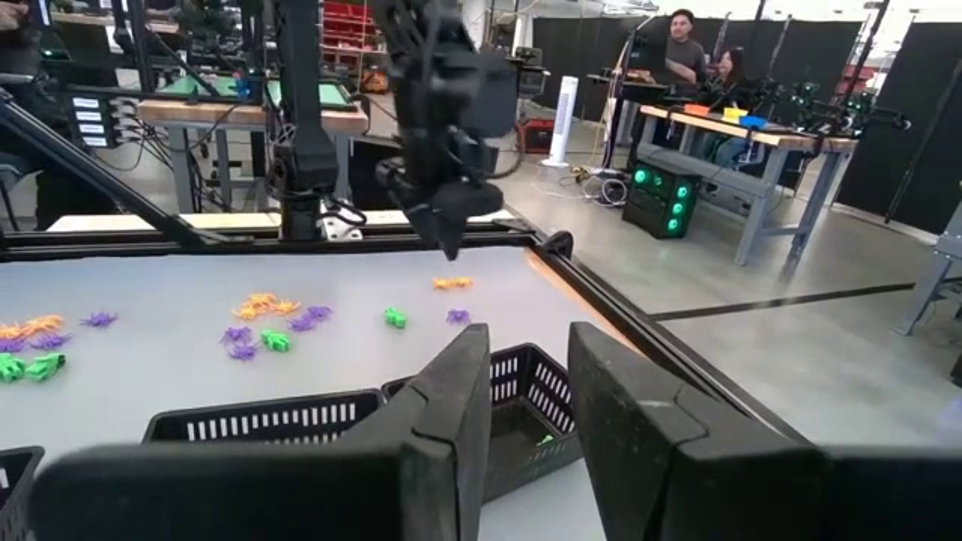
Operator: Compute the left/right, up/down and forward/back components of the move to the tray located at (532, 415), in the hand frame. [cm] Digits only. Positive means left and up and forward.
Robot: (-3.7, -22.8, +27.9)
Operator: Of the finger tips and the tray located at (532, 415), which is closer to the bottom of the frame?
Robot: the tray located at (532, 415)
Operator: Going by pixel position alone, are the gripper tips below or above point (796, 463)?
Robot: above
